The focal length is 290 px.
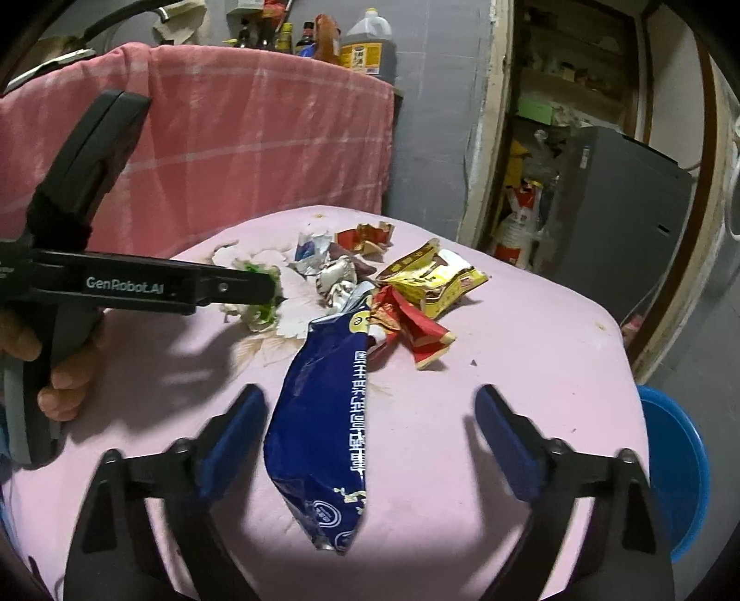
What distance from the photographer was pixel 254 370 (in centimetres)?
13.8

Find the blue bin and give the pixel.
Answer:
(680, 463)

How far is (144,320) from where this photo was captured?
16.1cm

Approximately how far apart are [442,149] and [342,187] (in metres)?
0.299

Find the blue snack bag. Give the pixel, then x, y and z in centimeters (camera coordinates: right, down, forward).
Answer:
[324,416], at (-1.5, 3.9, 9.7)

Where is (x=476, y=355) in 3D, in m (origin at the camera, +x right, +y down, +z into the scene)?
(0.070, 0.030, 0.170)

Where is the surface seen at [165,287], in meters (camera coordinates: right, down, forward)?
(-0.080, -0.008, 0.092)

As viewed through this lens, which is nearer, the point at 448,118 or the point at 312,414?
the point at 312,414

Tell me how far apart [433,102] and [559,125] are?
1.266 m

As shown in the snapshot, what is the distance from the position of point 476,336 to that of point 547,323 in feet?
0.261

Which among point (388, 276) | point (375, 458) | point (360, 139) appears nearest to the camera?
point (375, 458)

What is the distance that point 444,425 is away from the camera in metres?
0.124

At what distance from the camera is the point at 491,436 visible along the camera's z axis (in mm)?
93

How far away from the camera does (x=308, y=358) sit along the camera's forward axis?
129mm

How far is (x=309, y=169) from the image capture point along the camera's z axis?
1.396ft

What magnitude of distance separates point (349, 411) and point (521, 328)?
16.4cm

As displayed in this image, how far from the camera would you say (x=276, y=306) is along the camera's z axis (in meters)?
0.186

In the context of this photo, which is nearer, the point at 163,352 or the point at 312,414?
the point at 312,414

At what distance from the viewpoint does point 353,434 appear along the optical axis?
9.0cm
